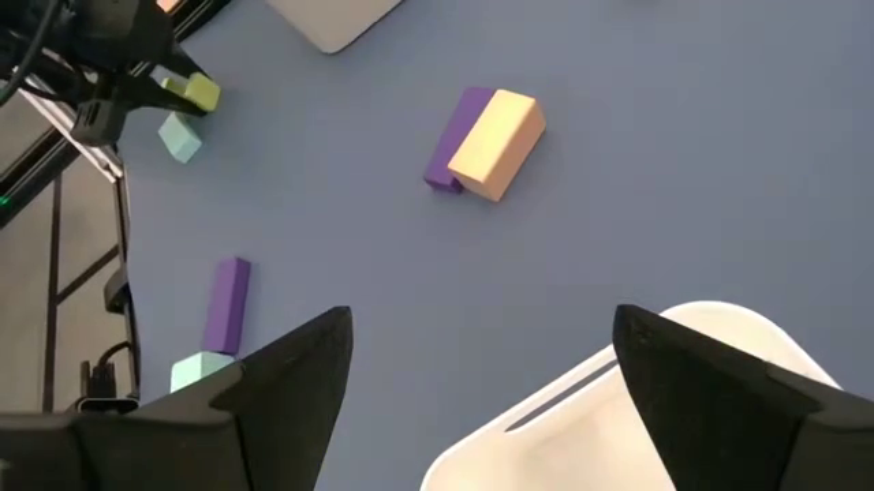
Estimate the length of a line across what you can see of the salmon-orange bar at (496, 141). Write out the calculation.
Physical span ≈ 3.7 cm
Edges: (473, 127), (524, 159)
Span in pixels = √((524 - 473)² + (159 - 127)²) = 60 px
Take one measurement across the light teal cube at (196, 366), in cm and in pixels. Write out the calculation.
Physical span ≈ 3.8 cm
Edges: (171, 379), (221, 354)
Span in pixels = √((221 - 171)² + (379 - 354)²) = 56 px
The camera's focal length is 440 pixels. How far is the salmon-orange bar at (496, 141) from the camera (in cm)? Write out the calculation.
Distance = focal length × physical span / span in pixels = 440 × 3.7 / 60 = 27.1 cm
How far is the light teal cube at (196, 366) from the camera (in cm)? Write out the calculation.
Distance = focal length × physical span / span in pixels = 440 × 3.8 / 56 = 29.9 cm
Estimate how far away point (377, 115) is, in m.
0.356
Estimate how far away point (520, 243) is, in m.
0.266
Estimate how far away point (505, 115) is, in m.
0.267
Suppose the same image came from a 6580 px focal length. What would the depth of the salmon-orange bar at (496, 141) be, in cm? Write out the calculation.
Distance = focal length × physical span / span in pixels = 6580 × 3.7 / 60 = 405.8 cm
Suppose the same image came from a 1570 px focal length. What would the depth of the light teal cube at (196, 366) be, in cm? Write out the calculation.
Distance = focal length × physical span / span in pixels = 1570 × 3.8 / 56 = 106.5 cm
